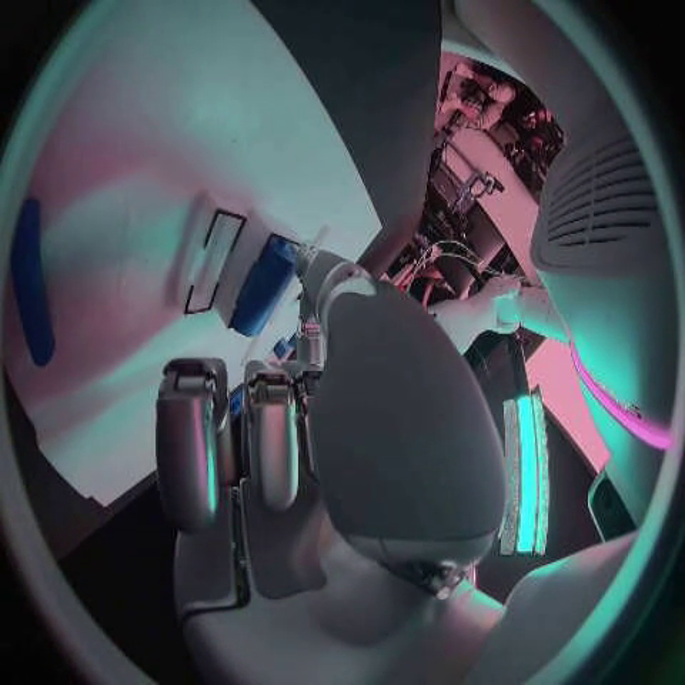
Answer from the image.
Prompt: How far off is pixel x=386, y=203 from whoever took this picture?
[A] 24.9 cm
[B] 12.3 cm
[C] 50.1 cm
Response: A

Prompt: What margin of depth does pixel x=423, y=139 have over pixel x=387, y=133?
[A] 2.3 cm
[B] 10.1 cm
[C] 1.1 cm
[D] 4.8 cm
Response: D

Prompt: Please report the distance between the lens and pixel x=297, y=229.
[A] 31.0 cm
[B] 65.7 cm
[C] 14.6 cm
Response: C

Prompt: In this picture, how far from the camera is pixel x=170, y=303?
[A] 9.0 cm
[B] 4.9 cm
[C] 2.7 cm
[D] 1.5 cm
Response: A

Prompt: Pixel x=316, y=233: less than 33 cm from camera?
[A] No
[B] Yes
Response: B

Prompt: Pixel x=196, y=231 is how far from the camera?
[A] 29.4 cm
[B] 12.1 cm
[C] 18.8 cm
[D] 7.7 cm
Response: D

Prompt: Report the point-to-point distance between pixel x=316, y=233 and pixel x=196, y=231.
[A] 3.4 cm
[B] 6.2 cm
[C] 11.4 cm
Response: C

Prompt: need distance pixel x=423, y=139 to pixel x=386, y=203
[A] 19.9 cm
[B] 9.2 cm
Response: B

